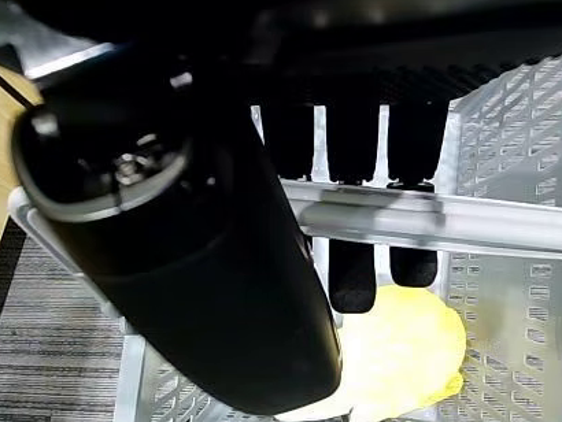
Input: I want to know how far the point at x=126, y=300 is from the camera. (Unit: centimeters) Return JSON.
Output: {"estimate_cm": 7.0}
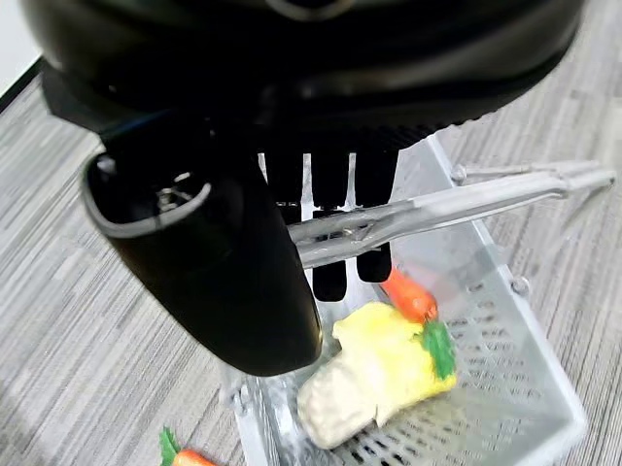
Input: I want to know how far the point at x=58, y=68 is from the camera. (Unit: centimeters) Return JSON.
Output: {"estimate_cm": 4.7}
